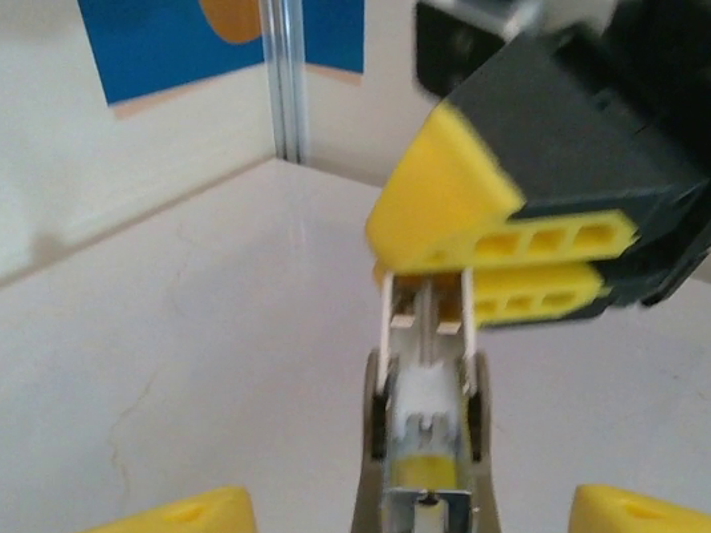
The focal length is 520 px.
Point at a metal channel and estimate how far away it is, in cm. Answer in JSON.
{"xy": [283, 39], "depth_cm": 72.6}
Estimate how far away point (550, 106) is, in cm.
12.3
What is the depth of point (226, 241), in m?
0.595
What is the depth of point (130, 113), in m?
0.590
